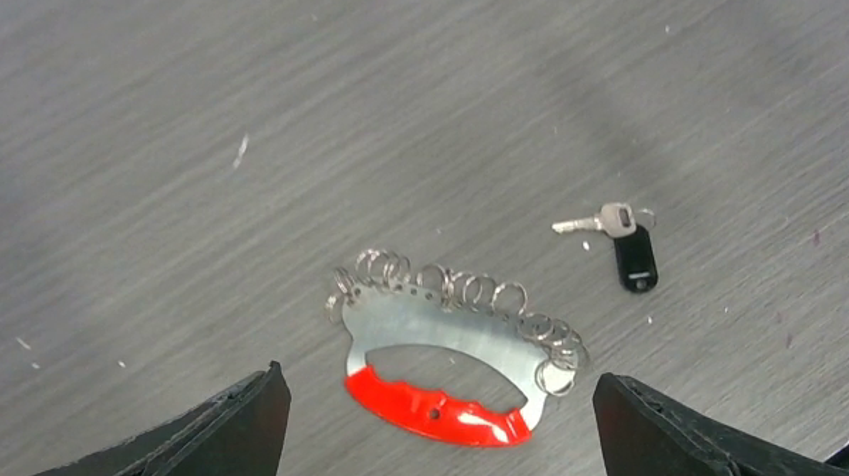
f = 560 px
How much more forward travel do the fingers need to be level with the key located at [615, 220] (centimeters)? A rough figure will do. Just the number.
20
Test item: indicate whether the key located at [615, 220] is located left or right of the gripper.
right
